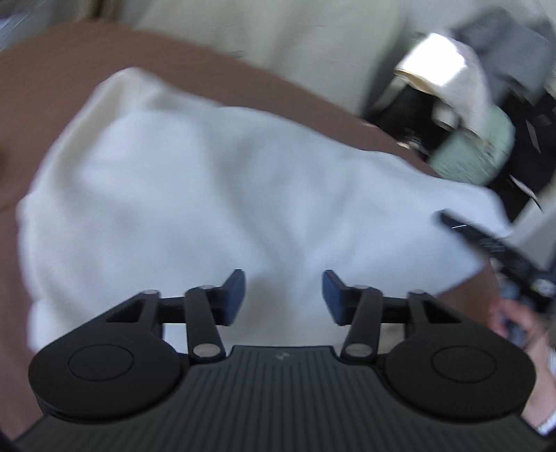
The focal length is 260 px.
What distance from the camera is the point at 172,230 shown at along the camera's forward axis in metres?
0.181

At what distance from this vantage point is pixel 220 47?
0.682 m

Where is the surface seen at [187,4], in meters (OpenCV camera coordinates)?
(-0.292, -0.677, 0.574)

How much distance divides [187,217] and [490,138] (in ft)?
4.726

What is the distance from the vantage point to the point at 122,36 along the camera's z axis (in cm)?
36.9

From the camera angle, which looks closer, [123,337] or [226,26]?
[123,337]

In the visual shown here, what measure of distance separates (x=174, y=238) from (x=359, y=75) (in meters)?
0.879

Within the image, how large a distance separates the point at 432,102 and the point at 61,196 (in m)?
1.229

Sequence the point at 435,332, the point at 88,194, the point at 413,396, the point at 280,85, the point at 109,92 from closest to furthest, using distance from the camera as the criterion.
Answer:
the point at 413,396 < the point at 435,332 < the point at 88,194 < the point at 109,92 < the point at 280,85

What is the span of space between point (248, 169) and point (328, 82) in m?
0.702

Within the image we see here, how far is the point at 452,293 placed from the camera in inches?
14.88

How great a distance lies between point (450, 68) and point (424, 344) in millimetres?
1124

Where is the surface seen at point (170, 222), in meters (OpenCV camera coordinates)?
(-0.081, 0.001, 0.183)

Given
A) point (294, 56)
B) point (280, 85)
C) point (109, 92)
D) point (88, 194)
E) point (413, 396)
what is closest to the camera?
point (413, 396)

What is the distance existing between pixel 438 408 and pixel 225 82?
487mm

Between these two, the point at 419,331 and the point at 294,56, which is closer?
the point at 419,331

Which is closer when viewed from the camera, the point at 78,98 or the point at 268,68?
the point at 78,98

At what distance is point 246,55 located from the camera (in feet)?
2.244

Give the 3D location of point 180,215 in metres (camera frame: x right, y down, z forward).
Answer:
(-0.075, -0.004, 0.189)

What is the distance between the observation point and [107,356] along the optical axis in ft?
0.173

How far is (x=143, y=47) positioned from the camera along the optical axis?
37.1cm

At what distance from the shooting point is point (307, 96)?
0.536 meters

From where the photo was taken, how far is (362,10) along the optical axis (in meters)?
0.633
